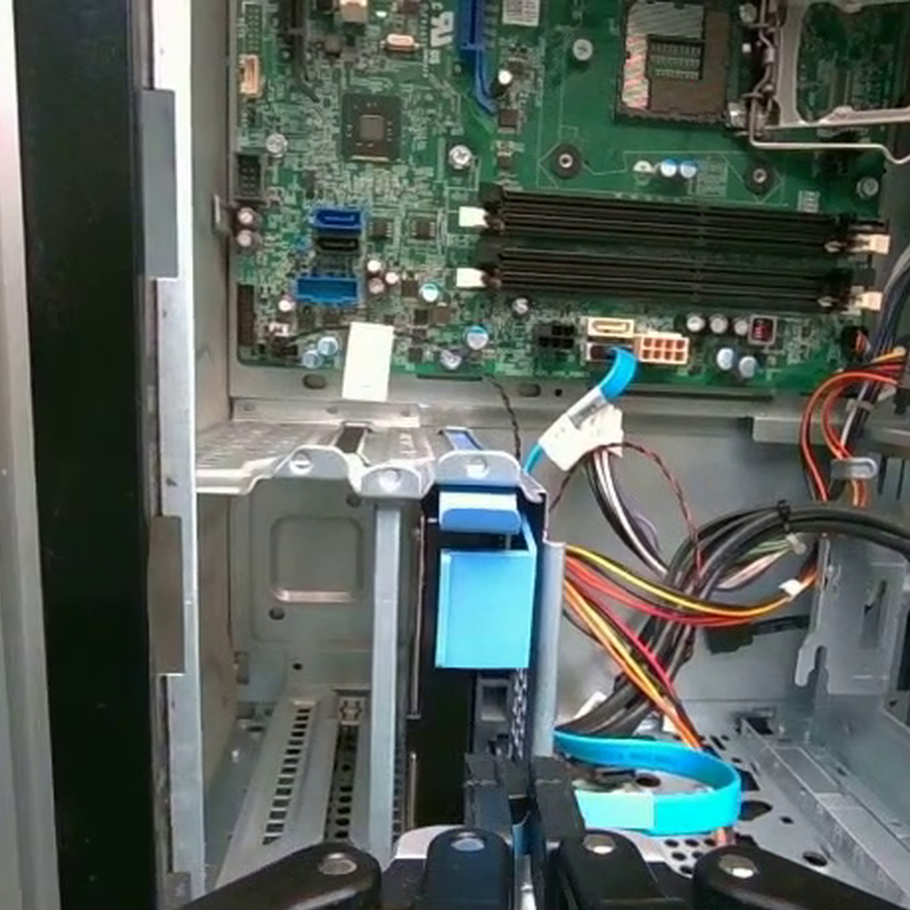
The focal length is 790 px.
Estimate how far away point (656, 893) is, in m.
0.096
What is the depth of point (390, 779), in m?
0.178
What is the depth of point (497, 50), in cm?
28.1
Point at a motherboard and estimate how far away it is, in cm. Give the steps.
Location: (521, 183)
Endpoints: (233, 184), (877, 197)
Apparent size = sqrt((877 - 233)^2 + (197 - 184)^2) = 644 px
Real size: about 24.2 cm
Distance = focal length * real size / apparent size = 790 * 24.2 / 644 = 29.7 cm
